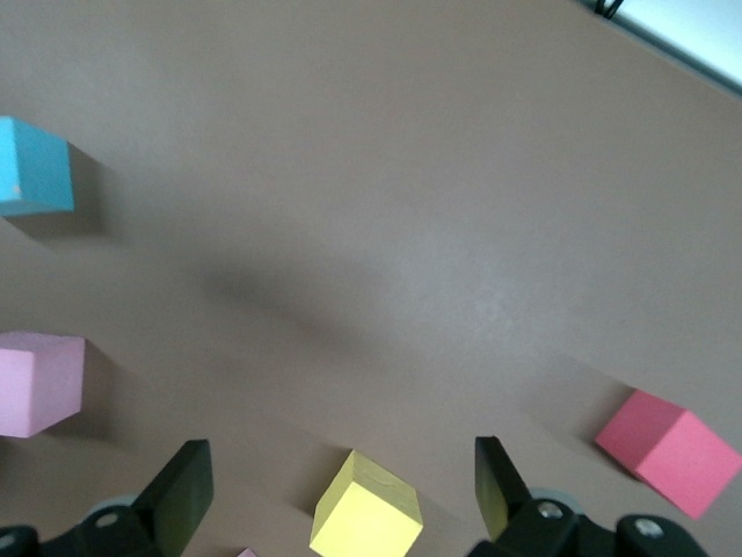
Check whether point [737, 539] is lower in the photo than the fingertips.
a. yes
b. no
a.
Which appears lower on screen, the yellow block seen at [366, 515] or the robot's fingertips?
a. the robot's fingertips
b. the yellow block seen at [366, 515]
b.
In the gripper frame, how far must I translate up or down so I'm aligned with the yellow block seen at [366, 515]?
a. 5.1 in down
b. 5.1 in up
a.
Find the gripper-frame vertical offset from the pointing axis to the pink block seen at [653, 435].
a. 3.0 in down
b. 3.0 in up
a.
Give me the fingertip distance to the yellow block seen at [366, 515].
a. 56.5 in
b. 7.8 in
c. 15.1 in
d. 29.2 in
b.
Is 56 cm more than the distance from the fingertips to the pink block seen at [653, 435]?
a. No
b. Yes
b.
